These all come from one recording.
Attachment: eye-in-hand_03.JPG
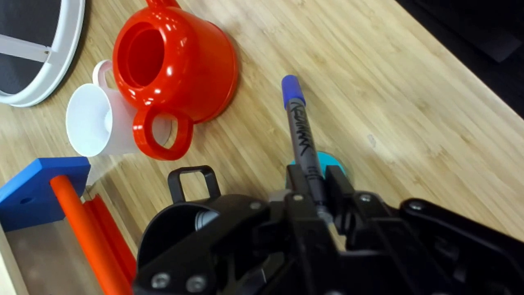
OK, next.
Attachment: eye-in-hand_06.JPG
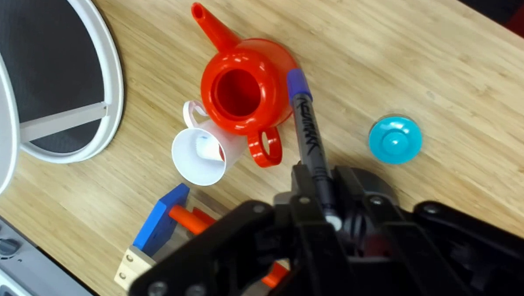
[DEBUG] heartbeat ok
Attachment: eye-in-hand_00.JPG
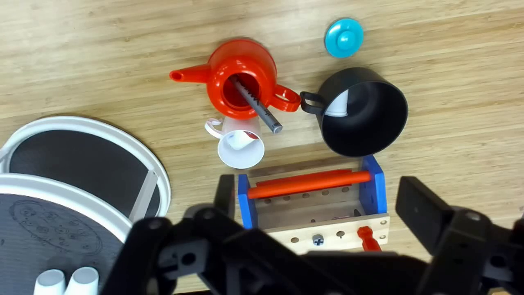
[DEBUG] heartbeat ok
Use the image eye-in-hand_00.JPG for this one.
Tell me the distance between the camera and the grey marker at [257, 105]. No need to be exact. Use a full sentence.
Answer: The grey marker at [257, 105] appears at a camera distance of 404 mm.
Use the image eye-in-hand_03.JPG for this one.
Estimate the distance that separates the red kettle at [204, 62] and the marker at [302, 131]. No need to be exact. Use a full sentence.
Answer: The red kettle at [204, 62] and the marker at [302, 131] sit about 120 mm from each other.
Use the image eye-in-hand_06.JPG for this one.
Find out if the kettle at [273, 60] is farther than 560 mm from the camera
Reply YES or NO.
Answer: NO
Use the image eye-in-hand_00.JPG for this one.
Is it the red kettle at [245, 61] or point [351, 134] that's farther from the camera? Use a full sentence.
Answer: Seen from the camera, of the red kettle at [245, 61] and point [351, 134] the further one is point [351, 134].
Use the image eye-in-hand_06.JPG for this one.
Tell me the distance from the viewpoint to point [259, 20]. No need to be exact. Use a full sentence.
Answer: Looking through the camera, point [259, 20] is about 389 mm away.
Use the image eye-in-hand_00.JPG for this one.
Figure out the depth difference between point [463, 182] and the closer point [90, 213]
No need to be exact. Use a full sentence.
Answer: Seen from the camera, point [463, 182] lies further off than point [90, 213] by about 243 mm.
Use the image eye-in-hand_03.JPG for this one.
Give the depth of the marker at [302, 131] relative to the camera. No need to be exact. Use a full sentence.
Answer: Looking through the camera, the marker at [302, 131] is about 191 mm away.
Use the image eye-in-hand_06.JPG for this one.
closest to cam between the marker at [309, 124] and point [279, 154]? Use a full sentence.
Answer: Comparing the marker at [309, 124] with point [279, 154], the nearer to the camera is the marker at [309, 124].
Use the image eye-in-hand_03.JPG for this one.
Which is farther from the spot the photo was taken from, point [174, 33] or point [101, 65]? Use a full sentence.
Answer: Of point [174, 33] and point [101, 65], the more distant from the viewpoint is point [101, 65].
